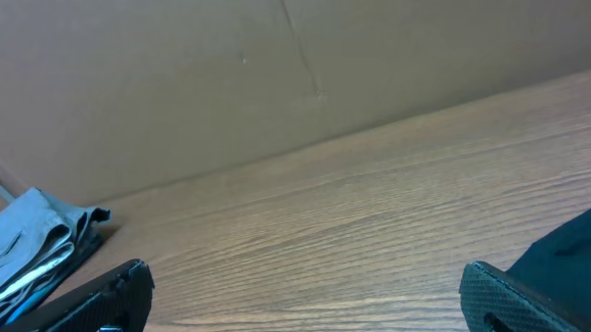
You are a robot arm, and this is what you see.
How far ahead of the fingertips is the black fabric @ (576, 266), measured along the gripper's pointing direction?
Answer:
0.122 metres
Is the black fabric @ (576, 266) right of the gripper or left of it?
Answer:
Right
